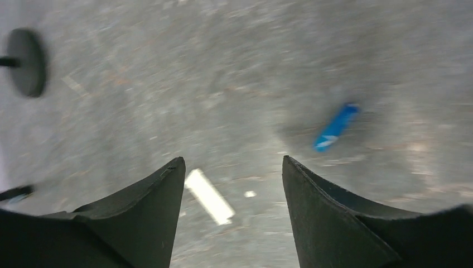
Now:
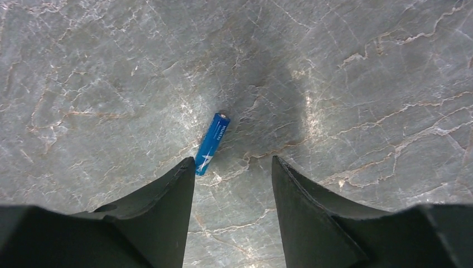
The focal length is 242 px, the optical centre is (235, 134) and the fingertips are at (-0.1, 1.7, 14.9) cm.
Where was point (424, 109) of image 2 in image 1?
out of view
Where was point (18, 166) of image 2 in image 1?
[183, 120]
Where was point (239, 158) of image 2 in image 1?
[357, 146]
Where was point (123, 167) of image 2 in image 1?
[255, 135]
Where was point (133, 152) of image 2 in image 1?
[266, 124]
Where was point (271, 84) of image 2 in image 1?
[405, 84]
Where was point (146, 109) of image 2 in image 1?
[288, 92]
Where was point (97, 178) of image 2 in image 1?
[233, 141]
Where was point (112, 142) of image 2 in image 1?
[253, 114]
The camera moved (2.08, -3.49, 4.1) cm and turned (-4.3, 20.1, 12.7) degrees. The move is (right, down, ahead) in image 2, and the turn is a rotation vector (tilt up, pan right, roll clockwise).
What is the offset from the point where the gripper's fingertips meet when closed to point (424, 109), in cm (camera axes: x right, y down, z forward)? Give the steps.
Same point in image 1: out of view, so can't triangulate
Depth by eye ~ 13.9 cm
Right of the camera ~ 11.0 cm
Down from the camera ~ -1.5 cm
From the fingertips = (right, down, depth) - fingertips = (11.0, -1.5, 13.9) - (-0.1, 1.7, 14.9) = (11.1, -3.2, -1.0) cm
If I closed now, would that point be between the fingertips? no
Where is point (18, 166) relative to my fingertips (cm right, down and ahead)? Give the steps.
Same point in image 1: (183, 120)
Lens distortion: small
Corrected for the turn = (183, 120) rotated by (4.3, -20.1, -12.7) degrees = (78, 122)
Parallax in x = 78 - 18 = 60 px
Pixels from centre = 78 - 235 = -157 px
Depth = (focal length * move right - pixels from centre * move ahead) / parallax = (242 * 2.08 - (-157) * 4.1) / 60 = (503.36 - (-643.7)) / 60 = 1147.06 / 60 = 19.1 cm
Right of the camera ~ -17.4 cm
Down from the camera ~ 2.6 cm
From the fingertips = (right, down, depth) - fingertips = (-17.4, 2.6, 19.1) - (-0.1, 1.7, 14.9) = (-17.3, 0.9, 4.2) cm
If I closed now, would that point be between the fingertips? no
